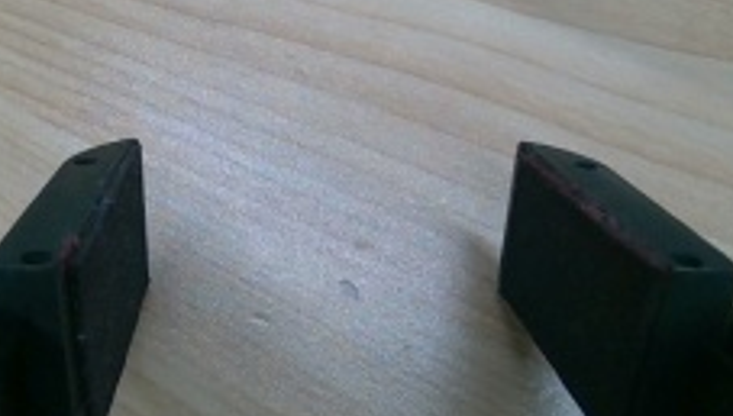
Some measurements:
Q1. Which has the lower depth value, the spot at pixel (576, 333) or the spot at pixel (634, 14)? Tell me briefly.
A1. The spot at pixel (576, 333), it seems.

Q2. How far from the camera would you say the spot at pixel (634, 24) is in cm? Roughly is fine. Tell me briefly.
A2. Depth: 16 centimetres.

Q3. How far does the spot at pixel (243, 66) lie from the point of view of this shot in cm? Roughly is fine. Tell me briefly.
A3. 14 centimetres.

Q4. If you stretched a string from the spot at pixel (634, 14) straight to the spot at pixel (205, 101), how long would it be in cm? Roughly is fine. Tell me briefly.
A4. Best guess: 9 centimetres.

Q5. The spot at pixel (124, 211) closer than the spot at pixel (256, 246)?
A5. yes

